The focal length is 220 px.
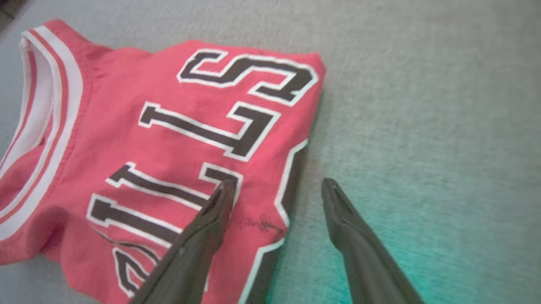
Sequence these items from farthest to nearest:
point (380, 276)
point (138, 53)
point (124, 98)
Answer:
point (138, 53) > point (124, 98) > point (380, 276)

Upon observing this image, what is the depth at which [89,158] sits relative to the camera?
115 mm

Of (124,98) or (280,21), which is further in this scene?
(280,21)

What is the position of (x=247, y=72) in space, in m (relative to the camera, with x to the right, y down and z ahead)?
(-0.012, -0.040, 0.112)

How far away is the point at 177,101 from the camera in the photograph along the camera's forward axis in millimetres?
111

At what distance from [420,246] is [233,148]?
0.094 meters

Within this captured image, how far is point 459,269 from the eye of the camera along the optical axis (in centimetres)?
8.3

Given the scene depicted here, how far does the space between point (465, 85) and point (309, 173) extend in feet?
0.302

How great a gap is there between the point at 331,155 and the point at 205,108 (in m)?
0.068

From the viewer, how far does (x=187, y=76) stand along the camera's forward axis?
117mm

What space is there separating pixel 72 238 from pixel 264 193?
0.115 metres

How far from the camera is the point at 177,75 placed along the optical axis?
0.119 meters

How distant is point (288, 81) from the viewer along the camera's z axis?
0.110m

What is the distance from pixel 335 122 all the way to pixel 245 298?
9.6 centimetres

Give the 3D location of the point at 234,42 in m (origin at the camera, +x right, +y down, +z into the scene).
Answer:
(-0.026, -0.079, 0.162)

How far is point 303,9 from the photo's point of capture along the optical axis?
158 millimetres

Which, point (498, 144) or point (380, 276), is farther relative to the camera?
point (498, 144)

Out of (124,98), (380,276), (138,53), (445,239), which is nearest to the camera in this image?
(380,276)

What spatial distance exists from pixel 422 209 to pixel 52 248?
212 mm

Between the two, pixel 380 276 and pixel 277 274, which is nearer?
pixel 380 276

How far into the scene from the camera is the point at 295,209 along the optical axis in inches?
4.30

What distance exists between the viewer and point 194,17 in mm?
189

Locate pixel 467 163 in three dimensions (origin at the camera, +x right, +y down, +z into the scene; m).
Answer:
(0.090, 0.005, 0.096)
